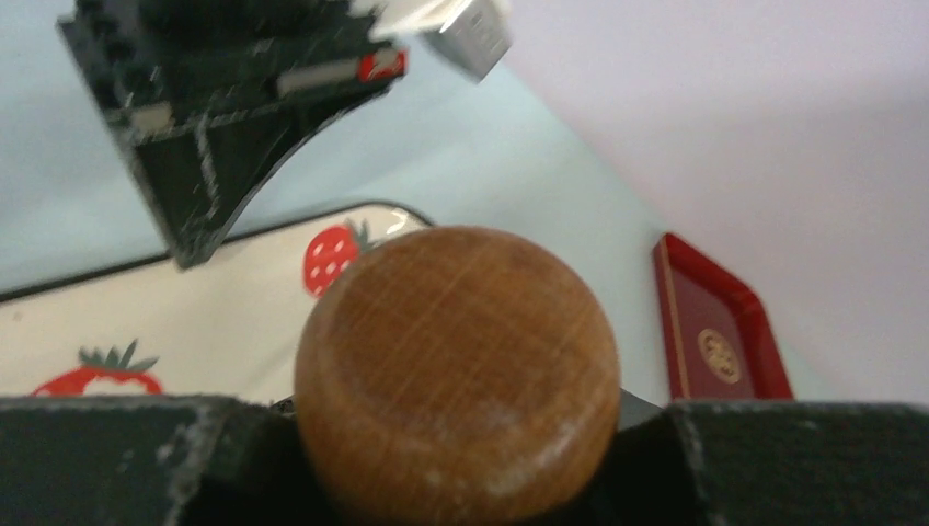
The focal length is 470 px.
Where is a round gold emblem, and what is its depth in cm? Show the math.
Pixel: (718, 355)
Endpoints: (704, 329), (735, 383)
Apparent span = sqrt((735 - 704)**2 + (383 - 329)**2) = 62 px
Real span ~ 5.8 cm
Distance = focal length * real span / apparent span = 470 * 5.8 / 62 = 44.0 cm
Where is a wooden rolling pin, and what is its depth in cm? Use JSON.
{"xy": [458, 367], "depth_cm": 5.8}
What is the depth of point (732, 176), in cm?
51.0
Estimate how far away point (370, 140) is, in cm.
36.1
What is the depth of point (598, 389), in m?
0.06
